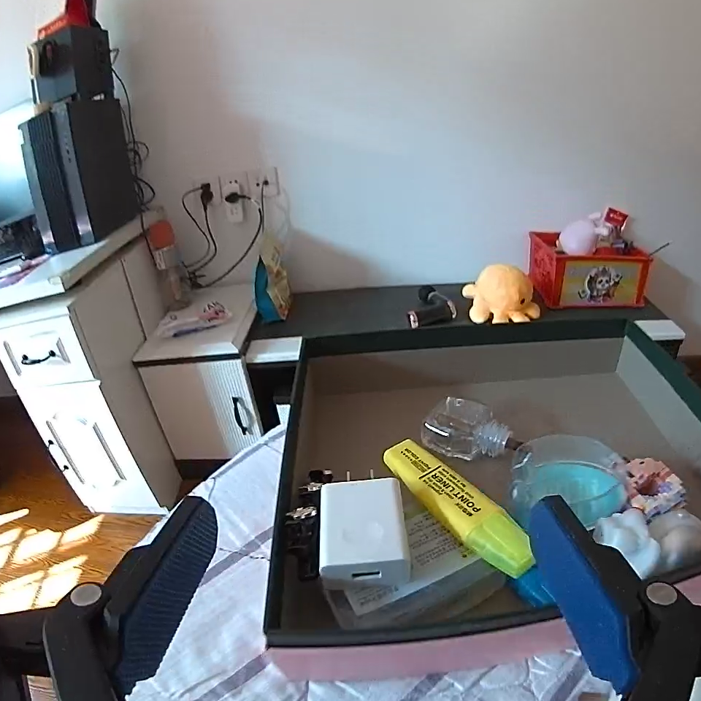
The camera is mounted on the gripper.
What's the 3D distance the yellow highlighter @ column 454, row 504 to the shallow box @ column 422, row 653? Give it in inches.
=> About 3 inches.
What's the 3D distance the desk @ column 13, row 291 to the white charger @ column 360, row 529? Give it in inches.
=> About 38 inches.
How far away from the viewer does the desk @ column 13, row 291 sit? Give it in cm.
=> About 74 centimeters.
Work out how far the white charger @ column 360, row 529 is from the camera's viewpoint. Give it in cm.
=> About 19 centimeters.
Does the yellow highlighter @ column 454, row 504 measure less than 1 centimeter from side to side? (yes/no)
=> no
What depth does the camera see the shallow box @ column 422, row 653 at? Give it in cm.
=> 16 centimeters from the camera.
